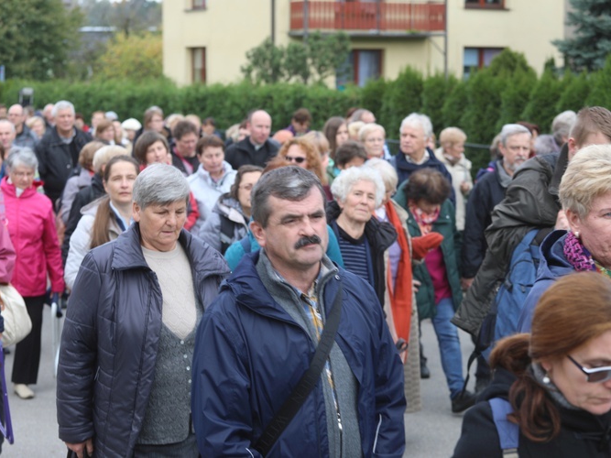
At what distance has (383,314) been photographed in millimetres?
4339

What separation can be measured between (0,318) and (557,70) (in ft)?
62.8

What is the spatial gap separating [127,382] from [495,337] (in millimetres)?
1848

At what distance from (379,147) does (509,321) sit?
593 cm

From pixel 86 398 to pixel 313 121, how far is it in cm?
2150

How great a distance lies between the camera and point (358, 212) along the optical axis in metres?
7.14

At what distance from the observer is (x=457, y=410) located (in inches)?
352

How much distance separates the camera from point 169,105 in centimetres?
3374

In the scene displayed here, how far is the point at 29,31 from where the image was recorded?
4970 centimetres

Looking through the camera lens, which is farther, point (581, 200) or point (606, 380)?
point (581, 200)

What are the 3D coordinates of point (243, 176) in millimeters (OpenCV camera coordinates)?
(-427, -361, 7696)

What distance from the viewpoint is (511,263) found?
556 centimetres

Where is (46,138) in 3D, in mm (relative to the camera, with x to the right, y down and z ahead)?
(-3266, -1137, 14118)

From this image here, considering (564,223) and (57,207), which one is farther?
(57,207)

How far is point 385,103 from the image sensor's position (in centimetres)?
2156

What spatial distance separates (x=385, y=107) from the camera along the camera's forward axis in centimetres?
2155

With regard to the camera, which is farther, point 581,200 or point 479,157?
point 479,157

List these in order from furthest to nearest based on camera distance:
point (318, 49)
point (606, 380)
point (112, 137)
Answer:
point (318, 49) → point (112, 137) → point (606, 380)

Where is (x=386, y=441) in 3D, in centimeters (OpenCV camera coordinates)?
(29, 77, 409)

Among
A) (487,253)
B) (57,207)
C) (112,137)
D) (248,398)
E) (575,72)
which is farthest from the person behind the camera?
(575,72)

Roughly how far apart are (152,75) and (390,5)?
18458 mm

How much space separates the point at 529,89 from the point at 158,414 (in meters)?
12.8

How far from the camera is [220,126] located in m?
30.8
